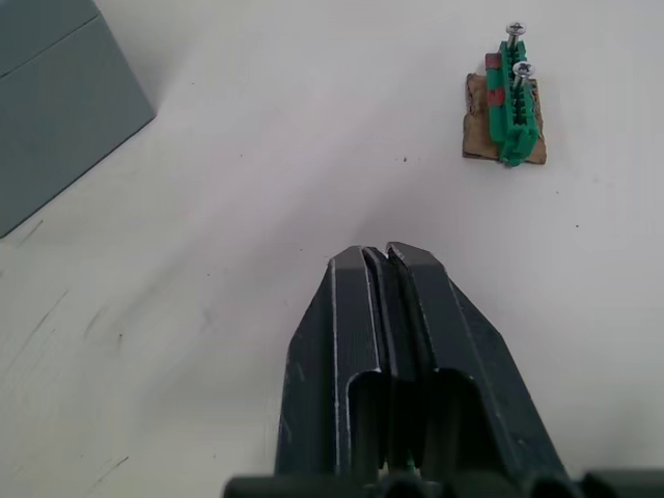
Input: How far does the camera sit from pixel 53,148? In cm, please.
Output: 13.2cm
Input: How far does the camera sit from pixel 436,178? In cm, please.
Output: 12.9cm
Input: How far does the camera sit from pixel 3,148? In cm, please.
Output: 12.1cm
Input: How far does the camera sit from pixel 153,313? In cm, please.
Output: 11.3cm
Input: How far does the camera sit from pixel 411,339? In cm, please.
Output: 6.5cm
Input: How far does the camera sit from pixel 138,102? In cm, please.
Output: 14.6cm
